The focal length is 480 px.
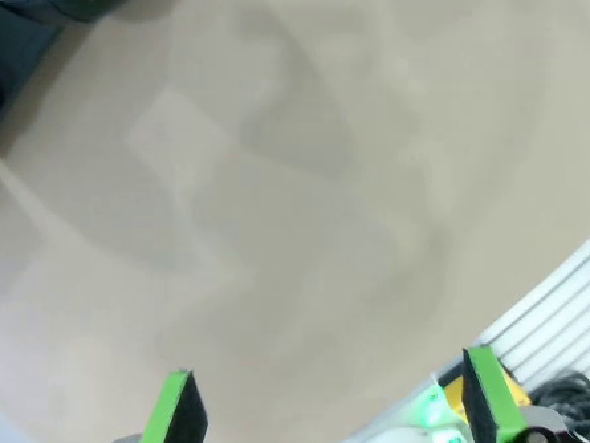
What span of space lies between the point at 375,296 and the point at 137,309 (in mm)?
188

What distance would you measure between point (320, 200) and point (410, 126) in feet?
0.265

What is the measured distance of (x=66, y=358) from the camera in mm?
383

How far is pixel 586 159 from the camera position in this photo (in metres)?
0.319

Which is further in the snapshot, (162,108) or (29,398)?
(29,398)

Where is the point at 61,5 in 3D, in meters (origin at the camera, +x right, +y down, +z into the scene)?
(-0.092, -0.084, 0.159)

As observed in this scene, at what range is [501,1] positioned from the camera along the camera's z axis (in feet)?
0.934

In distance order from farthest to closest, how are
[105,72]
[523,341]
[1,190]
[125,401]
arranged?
[523,341], [125,401], [1,190], [105,72]

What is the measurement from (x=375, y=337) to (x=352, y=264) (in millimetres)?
67

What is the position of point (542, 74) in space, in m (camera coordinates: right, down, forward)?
(0.175, -0.106, 0.300)

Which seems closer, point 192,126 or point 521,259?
point 192,126

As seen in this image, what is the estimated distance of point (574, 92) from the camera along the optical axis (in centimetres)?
30.3

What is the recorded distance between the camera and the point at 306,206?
33.6 centimetres

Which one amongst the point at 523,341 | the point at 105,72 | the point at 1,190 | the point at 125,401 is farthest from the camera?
the point at 523,341

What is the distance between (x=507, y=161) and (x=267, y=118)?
173 millimetres

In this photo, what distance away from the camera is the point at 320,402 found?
392 mm

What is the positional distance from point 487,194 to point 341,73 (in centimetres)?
13.6

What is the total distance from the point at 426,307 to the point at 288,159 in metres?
0.156

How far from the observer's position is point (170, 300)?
14.23 inches

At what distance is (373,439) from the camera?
56.1cm

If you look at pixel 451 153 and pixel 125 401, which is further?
pixel 125 401

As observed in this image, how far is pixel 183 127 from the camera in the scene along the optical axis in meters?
0.319

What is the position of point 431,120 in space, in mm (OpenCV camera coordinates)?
(92, -70, 314)
